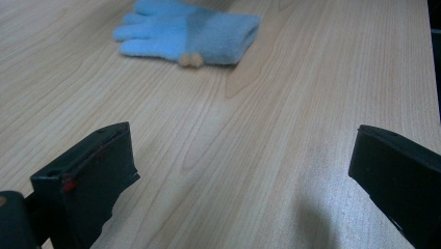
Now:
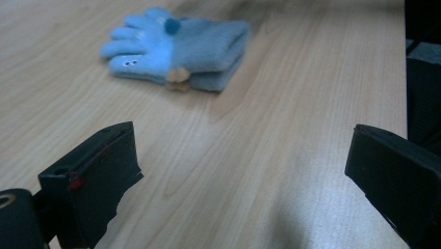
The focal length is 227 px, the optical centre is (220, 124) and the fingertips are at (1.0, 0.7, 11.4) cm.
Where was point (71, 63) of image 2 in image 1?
[80, 45]
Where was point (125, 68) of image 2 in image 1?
[136, 52]
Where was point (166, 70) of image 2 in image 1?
[179, 53]
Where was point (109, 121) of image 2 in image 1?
[121, 99]
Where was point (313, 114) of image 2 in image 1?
[334, 87]
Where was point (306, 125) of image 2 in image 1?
[328, 97]
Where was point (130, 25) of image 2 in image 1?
[141, 12]
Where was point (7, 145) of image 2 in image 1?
[19, 124]
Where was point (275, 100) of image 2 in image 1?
[293, 73]
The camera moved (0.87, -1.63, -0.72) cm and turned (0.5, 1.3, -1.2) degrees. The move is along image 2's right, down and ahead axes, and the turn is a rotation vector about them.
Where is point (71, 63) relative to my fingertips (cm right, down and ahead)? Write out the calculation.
In image 1: (80, 45)
Lens distortion: small
Without the rotation = (80, 45) rotated by (-0.5, -1.3, 1.2) degrees = (75, 43)
Parallax in y = 43 − 63 = -20 px
Pixels from centre = 43 − 124 = -81 px
Depth = (focal length × move down − pixels from centre × move ahead) ÷ parallax = (227 × (-1.63) − (-81) × (-0.72)) ÷ (-20) = (-370.01 − 58.32) ÷ (-20) = -428.33 ÷ (-20) = 21.4 cm
Right of the camera ≈ -14.3 cm
Down from the camera ≈ -5.8 cm
Offset = (right, down, depth) − fingertips = (-14.3, -5.8, 21.4) − (1.0, 0.7, 11.4) = (-15.3, -6.5, 10.0) cm
If I closed now, would that point be between the fingertips? no
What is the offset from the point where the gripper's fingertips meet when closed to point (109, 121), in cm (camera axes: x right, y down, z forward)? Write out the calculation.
In image 1: (121, 99)
Lens distortion: small
Without the rotation = (121, 99) rotated by (-0.5, -1.3, 1.2) degrees = (115, 99)
Parallax in y = 99 − 121 = -22 px
Pixels from centre = 99 − 124 = -25 px
Depth = (focal length × move down − pixels from centre × move ahead) ÷ parallax = (227 × (-1.63) − (-25) × (-0.72)) ÷ (-22) = (-370.01 − 18) ÷ (-22) = -388.01 ÷ (-22) = 17.6 cm
Right of the camera = (x − centre x) × depth ÷ focal length = (109 − 220) × 17.6 ÷ 227 = -8.6 cm
Down from the camera = (y − centre y) × depth ÷ focal length = (121 − 124) × 17.6 ÷ 227 = -0.2 cm
Offset = (right, down, depth) − fingertips = (-8.6, -0.2, 17.6) − (1.0, 0.7, 11.4) = (-9.6, -0.9, 6.2) cm
If I closed now, would that point be between the fingertips? no
